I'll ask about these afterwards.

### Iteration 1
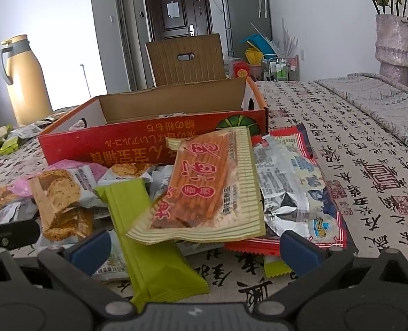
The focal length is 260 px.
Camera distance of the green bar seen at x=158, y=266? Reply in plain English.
The picture puts the green bar seen at x=158, y=266 at a depth of 164 mm.

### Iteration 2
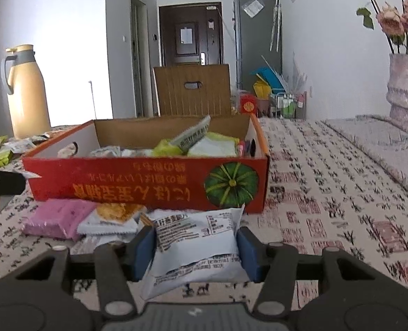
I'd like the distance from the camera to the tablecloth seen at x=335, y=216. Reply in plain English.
The distance between the lens and the tablecloth seen at x=335, y=216 is 275 mm.
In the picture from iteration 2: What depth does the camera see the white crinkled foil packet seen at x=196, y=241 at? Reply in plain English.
The camera depth at the white crinkled foil packet seen at x=196, y=241 is 127 mm.

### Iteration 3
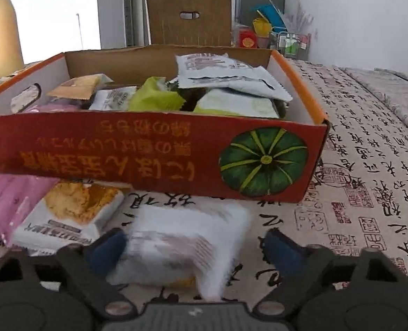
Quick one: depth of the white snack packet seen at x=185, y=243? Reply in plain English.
Measured from the camera, the white snack packet seen at x=185, y=243 is 115 mm away.
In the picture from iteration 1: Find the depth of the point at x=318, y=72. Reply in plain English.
The point at x=318, y=72 lies at roughly 1536 mm from the camera.
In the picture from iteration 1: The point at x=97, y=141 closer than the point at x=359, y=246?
No

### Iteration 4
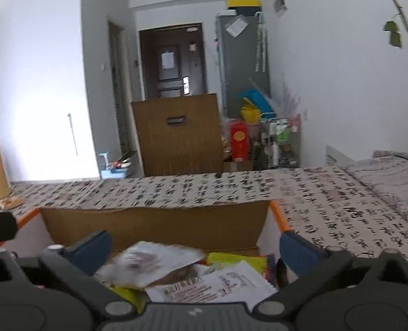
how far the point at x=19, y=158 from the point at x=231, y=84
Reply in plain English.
The straight-line distance between the point at x=19, y=158 and the point at x=231, y=84 is 2771 mm.
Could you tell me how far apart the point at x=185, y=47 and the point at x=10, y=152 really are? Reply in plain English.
The 3D distance between the point at x=185, y=47 and the point at x=10, y=152 comes to 3351 mm.
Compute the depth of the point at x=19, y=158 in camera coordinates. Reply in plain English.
The camera sees the point at x=19, y=158 at a depth of 2677 mm.
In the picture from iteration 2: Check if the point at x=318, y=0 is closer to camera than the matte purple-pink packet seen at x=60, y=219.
No
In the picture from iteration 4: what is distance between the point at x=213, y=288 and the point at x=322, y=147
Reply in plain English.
A straight line from the point at x=213, y=288 to the point at x=322, y=147 would be 1535 mm long.
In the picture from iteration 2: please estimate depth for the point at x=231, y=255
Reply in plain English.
Seen from the camera, the point at x=231, y=255 lies at a depth of 119 mm.
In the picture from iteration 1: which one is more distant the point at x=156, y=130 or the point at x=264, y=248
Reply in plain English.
For the point at x=156, y=130 versus the point at x=264, y=248, the deeper object is the point at x=156, y=130.
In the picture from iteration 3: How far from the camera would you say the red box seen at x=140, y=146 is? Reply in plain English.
From where the picture was taken, the red box seen at x=140, y=146 is about 168 mm away.
